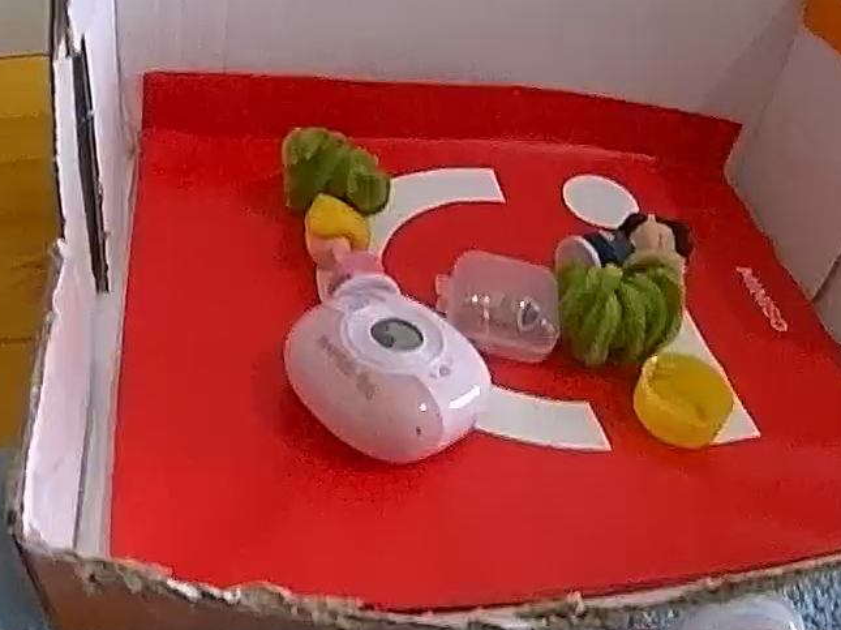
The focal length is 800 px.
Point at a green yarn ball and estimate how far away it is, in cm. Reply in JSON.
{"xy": [324, 162], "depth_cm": 24.5}
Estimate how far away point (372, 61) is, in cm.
27.4
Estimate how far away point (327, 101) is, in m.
0.282
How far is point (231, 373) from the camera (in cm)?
21.9
